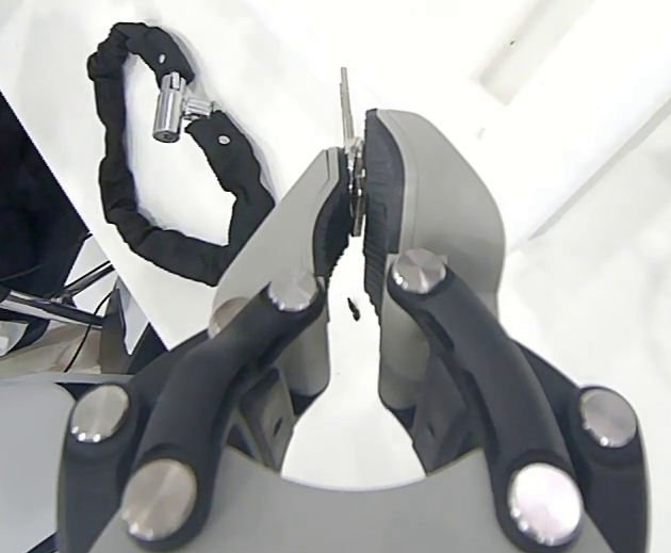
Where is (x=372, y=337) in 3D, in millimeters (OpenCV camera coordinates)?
(21, 39, 340)

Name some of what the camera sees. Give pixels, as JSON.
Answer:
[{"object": "key", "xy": [345, 101]}]

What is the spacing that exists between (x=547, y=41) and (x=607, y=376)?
16.6 centimetres

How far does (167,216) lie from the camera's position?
432 millimetres

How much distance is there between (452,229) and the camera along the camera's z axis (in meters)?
0.090

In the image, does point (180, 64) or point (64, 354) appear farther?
point (64, 354)

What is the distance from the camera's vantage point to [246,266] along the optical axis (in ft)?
0.324

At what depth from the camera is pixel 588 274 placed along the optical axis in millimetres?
247

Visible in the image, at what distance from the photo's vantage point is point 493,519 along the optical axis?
0.065 metres

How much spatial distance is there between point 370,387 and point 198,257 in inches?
6.09

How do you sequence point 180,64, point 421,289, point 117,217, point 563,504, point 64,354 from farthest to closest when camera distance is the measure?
point 64,354, point 117,217, point 180,64, point 421,289, point 563,504

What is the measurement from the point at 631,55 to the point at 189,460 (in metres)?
0.197

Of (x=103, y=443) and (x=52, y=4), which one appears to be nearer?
(x=103, y=443)

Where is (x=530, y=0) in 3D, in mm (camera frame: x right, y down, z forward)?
(82, -115, 192)

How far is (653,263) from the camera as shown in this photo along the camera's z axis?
22.8 centimetres

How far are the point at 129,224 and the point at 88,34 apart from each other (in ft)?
0.612

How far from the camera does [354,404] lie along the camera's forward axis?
0.364m

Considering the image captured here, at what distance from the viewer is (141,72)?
40.7cm
